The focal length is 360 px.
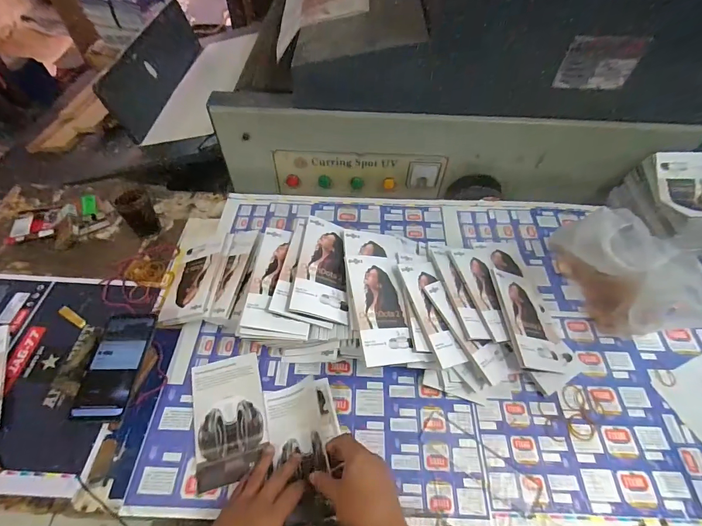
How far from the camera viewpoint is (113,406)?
1.601 ft

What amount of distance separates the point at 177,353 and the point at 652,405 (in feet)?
2.493

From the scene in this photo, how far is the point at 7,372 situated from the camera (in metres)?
0.558

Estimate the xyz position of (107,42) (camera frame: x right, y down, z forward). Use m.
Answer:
(-1.082, -0.978, 1.590)

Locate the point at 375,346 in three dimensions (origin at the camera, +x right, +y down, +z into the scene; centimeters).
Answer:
(3.6, 12.1, 51.8)

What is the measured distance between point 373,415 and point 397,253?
0.266 meters

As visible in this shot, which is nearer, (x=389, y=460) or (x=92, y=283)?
(x=389, y=460)

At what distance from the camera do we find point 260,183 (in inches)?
33.54

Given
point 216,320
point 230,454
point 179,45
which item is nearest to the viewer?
point 230,454

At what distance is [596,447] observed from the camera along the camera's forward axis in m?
0.524

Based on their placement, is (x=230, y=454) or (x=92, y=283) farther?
(x=92, y=283)

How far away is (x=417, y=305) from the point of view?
562 millimetres

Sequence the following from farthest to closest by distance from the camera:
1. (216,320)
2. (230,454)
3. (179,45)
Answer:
(179,45) → (216,320) → (230,454)

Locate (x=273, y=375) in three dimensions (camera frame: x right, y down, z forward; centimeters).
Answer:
(-12.4, 18.0, 57.2)

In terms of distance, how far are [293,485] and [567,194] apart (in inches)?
33.52

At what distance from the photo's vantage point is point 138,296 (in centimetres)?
65.0

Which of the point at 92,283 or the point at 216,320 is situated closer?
the point at 216,320

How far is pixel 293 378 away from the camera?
575 millimetres

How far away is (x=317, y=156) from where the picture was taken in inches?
31.64

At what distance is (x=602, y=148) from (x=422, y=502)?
751 millimetres

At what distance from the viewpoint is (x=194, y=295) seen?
621mm

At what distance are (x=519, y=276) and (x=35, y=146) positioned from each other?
146.8cm

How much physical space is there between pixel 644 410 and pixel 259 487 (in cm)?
58.0
